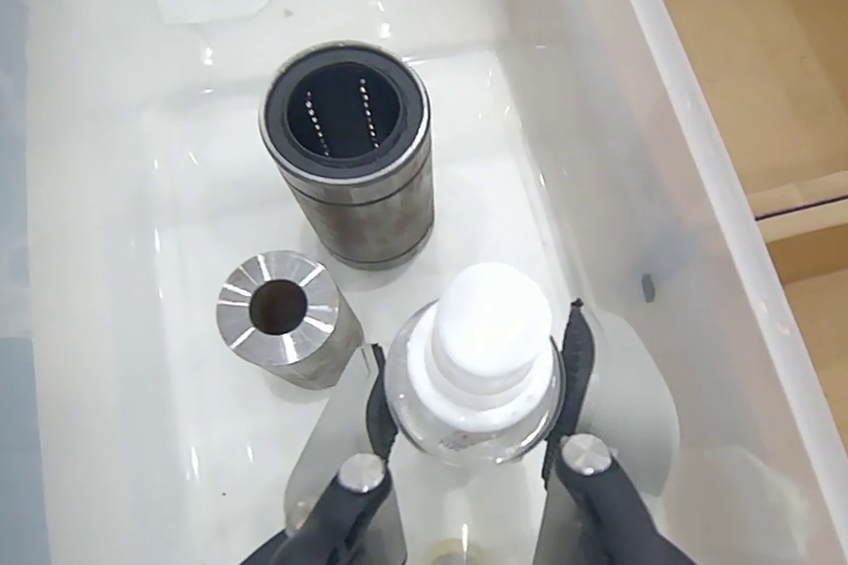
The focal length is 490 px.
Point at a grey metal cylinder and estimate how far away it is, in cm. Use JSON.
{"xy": [347, 115], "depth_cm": 15.8}
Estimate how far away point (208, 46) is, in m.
0.19
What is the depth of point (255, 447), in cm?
18.6
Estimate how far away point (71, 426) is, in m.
0.17
